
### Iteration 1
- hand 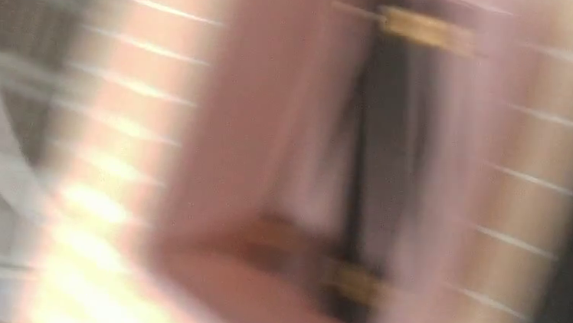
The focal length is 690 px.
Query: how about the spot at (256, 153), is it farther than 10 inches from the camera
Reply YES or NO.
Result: YES
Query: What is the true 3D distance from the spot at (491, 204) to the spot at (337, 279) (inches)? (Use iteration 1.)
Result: 4.2

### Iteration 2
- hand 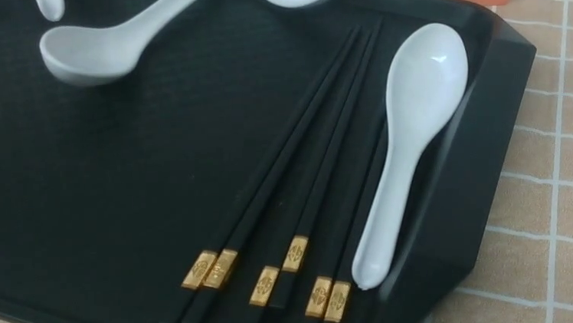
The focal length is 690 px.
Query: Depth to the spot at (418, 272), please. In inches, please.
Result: 9.9
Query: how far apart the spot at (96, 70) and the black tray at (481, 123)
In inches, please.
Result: 7.7
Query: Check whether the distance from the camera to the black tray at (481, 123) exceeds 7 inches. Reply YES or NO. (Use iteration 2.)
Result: YES
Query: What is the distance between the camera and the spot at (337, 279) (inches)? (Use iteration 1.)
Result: 16.7
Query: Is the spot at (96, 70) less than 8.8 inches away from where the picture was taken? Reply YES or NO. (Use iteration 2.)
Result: NO
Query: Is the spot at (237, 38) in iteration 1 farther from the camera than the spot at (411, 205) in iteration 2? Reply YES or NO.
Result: YES
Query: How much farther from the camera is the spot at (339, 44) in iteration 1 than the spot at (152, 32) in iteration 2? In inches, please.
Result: 2.6
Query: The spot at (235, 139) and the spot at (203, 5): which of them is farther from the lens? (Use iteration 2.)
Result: spot at (203, 5)
